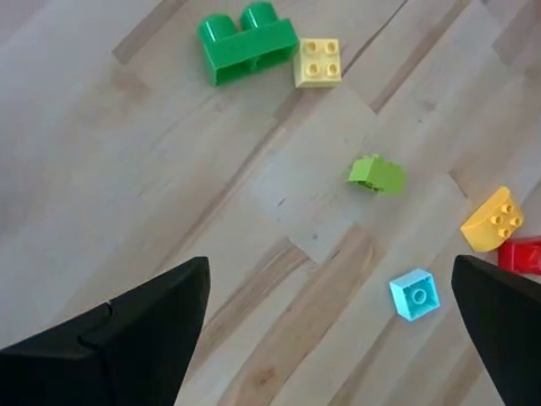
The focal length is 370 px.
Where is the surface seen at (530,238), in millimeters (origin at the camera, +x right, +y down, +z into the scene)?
(262, 36, 345)

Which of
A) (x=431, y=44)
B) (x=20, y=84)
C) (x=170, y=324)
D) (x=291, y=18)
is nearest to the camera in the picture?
(x=170, y=324)

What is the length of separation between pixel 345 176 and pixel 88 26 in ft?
0.699

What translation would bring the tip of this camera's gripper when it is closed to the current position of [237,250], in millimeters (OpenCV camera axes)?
(-45, 17, 177)

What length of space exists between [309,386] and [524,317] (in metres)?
0.267

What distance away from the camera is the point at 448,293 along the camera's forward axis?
0.332 meters

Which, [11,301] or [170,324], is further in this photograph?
[11,301]

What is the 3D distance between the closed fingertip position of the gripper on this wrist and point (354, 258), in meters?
0.209

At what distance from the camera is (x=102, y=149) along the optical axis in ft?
0.856

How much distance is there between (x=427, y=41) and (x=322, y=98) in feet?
0.376

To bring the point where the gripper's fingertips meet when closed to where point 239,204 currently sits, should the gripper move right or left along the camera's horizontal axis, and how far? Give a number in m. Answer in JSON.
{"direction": "left", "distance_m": 0.043}

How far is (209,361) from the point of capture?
0.286 metres

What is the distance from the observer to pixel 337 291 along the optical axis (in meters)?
0.306

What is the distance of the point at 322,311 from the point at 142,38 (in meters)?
0.249

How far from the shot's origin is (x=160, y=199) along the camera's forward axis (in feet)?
0.890

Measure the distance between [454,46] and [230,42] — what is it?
0.691 feet

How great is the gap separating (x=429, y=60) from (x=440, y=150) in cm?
8.1

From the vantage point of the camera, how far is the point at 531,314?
0.071m

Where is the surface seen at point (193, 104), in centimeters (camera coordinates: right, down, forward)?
(-5.5, -7.2, 27.2)

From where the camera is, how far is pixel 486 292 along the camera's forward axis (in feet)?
0.282

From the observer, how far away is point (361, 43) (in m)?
0.299

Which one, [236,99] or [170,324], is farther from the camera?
[236,99]

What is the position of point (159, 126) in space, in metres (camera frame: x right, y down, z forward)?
(-0.078, -0.054, 0.268)

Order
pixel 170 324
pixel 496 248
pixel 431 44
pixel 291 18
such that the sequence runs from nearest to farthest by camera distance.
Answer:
pixel 170 324 < pixel 291 18 < pixel 431 44 < pixel 496 248

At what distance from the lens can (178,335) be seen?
3.44 inches

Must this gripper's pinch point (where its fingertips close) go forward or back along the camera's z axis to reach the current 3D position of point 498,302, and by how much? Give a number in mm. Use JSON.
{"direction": "back", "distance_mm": 27}
